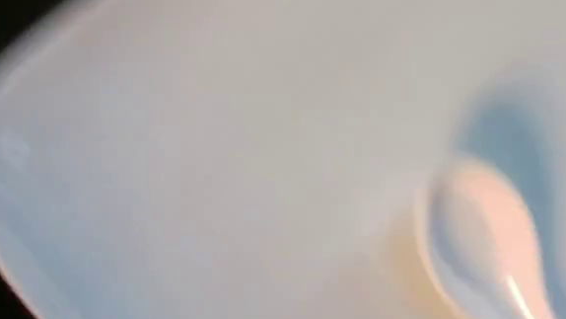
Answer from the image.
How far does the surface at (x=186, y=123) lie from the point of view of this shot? I'd say 27.2cm.
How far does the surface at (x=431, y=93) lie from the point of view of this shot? I'd say 29.5cm.
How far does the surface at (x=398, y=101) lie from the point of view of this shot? I'd say 29.1cm.
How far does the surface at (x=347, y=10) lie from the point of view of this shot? I'd say 29.1cm.
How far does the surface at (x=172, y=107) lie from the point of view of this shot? I'd say 27.2cm.
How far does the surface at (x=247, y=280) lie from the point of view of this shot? I'd say 27.0cm.
